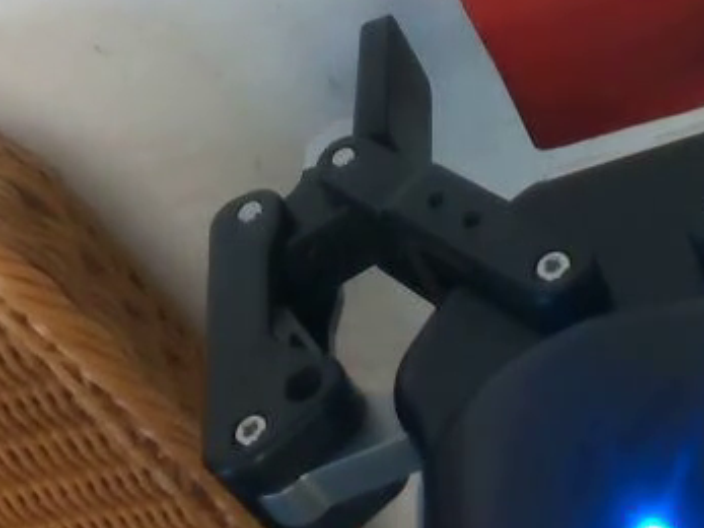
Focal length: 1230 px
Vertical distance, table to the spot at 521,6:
53 millimeters
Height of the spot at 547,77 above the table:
52 millimeters
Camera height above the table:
233 millimeters
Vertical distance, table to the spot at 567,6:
53 millimeters
